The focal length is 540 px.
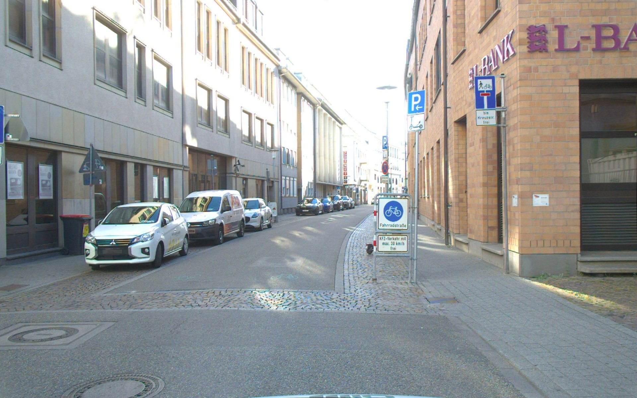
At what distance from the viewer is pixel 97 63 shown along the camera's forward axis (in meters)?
16.7

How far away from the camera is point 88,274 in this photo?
39.2 ft

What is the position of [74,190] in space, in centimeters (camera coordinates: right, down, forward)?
(-718, -16, 1541)

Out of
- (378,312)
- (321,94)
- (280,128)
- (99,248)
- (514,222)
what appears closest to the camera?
(378,312)

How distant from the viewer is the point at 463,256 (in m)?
13.5

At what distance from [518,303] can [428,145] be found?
64.3 feet

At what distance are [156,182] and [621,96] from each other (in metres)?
17.0

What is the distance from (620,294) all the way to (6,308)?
30.5ft

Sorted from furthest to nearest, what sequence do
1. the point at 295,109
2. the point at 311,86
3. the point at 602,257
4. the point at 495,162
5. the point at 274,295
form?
the point at 311,86 → the point at 295,109 → the point at 495,162 → the point at 602,257 → the point at 274,295

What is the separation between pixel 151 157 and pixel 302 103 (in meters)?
34.5

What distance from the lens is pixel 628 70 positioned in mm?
10077

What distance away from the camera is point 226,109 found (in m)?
32.2

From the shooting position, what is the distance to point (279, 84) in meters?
45.0

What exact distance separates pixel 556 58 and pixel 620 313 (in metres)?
5.07

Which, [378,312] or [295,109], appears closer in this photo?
[378,312]

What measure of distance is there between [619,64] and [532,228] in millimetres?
3368

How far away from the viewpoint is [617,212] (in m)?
10.5

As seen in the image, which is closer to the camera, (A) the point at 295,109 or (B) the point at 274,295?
(B) the point at 274,295

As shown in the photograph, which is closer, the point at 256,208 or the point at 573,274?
the point at 573,274

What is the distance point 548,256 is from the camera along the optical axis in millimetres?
10094

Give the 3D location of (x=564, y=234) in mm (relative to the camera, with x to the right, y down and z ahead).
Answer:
(4543, 705, 10102)

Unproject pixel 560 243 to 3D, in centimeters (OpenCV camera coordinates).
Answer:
(446, 86, 1010)

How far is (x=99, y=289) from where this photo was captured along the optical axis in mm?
9840
